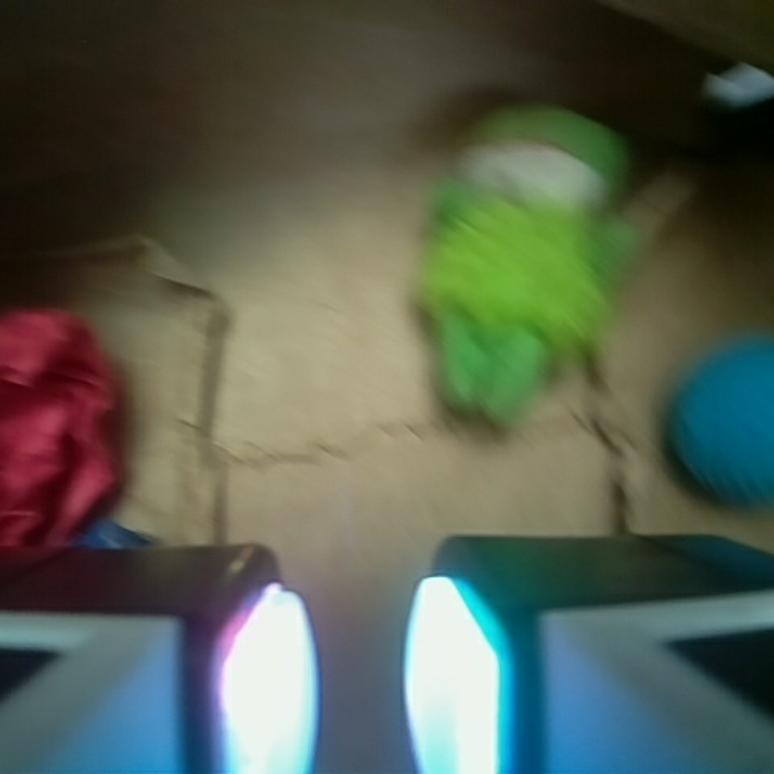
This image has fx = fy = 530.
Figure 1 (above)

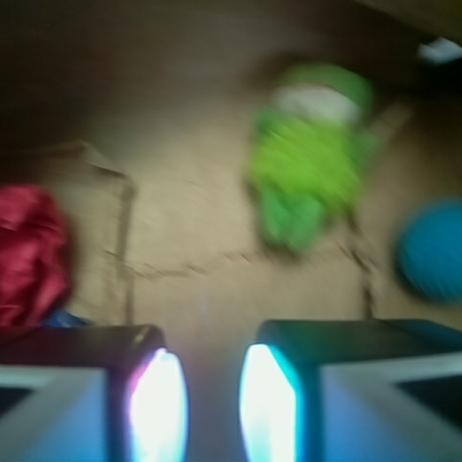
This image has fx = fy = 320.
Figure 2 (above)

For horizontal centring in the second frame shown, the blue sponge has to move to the left.
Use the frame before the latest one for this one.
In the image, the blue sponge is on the right.
